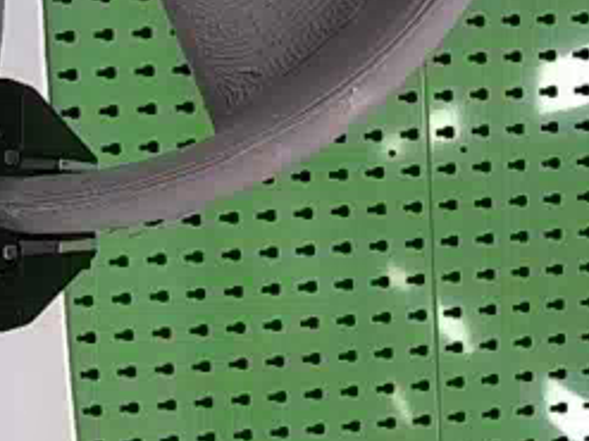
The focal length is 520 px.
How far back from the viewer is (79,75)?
0.607m

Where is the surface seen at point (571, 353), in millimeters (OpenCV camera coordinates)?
(357, 173, 661)

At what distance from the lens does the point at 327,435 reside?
2.226 feet

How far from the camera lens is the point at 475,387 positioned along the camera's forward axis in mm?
670

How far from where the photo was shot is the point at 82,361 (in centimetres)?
68.7

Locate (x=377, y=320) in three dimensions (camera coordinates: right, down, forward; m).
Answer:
(0.109, 0.131, 0.676)

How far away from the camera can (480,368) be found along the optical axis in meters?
0.667

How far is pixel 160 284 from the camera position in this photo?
2.222 ft

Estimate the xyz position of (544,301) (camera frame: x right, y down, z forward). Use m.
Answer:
(0.320, 0.104, 0.653)

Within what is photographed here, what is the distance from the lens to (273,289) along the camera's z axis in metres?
0.684

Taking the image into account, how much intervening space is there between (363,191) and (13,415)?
18.00 inches

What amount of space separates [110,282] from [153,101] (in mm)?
245

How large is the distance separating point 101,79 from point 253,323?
0.356 meters

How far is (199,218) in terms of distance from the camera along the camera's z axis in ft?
2.067

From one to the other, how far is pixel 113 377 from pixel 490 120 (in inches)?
23.20

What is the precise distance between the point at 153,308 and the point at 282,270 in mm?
177

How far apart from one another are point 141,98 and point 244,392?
0.399m

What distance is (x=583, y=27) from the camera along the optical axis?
626mm
